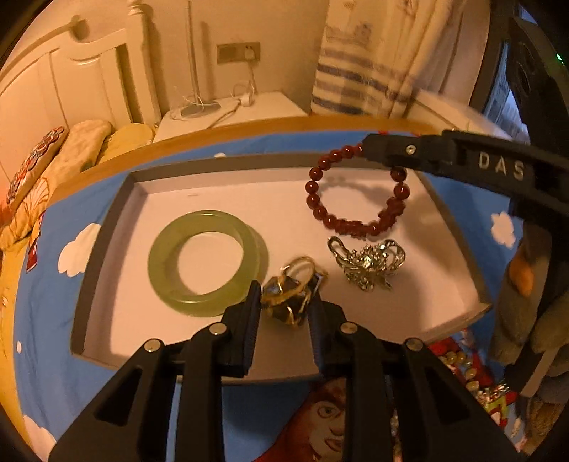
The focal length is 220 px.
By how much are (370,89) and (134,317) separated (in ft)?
2.568

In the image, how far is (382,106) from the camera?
0.478 m

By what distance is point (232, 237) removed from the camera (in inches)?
6.41

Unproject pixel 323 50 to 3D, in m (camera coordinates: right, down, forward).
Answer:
(0.133, -0.614, 0.534)

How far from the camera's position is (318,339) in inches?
3.03

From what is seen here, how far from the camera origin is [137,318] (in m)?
0.118

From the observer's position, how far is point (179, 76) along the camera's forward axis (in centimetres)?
62.8

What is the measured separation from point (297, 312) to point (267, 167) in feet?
0.432

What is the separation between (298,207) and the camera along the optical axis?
185 millimetres

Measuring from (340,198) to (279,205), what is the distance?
0.057 metres

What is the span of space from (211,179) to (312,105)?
2.131 feet

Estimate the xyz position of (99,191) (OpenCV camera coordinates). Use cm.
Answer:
(-22.2, -5.1, 19.1)

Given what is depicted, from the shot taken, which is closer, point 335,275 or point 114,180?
point 335,275

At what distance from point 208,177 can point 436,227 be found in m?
0.215

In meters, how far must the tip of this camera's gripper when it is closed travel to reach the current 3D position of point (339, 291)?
0.039

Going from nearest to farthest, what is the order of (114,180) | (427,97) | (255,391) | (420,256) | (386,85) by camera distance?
(255,391), (420,256), (114,180), (427,97), (386,85)

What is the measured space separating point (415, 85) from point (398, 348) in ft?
1.966

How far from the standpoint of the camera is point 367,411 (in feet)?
0.131

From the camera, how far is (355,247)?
0.162m

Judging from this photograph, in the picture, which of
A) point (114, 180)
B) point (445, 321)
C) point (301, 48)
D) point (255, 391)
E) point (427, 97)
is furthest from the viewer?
point (301, 48)

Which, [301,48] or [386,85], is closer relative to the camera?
[386,85]

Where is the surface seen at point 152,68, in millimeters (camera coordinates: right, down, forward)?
(-510, -644, 551)

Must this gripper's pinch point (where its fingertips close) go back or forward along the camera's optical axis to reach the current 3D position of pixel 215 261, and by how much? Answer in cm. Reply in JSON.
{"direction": "forward", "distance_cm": 2.0}

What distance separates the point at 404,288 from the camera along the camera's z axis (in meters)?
0.142

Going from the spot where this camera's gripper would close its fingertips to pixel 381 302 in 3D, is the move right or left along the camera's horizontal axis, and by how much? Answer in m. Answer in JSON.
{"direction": "right", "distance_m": 0.067}

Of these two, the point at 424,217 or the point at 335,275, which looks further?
the point at 424,217

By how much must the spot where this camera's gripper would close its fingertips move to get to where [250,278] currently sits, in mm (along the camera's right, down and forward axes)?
(-19, -8, -2)
